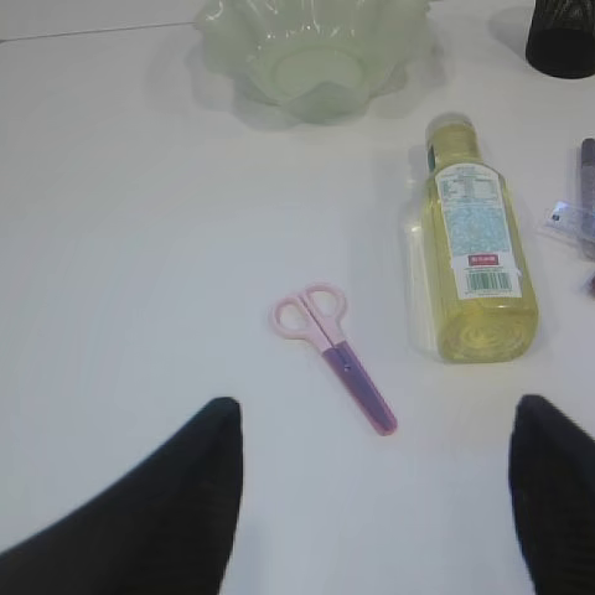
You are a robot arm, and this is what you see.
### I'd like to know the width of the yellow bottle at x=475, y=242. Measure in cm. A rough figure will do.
6 centimetres

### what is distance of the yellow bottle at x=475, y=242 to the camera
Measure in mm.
385 millimetres

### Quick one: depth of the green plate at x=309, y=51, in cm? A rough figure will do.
63 centimetres

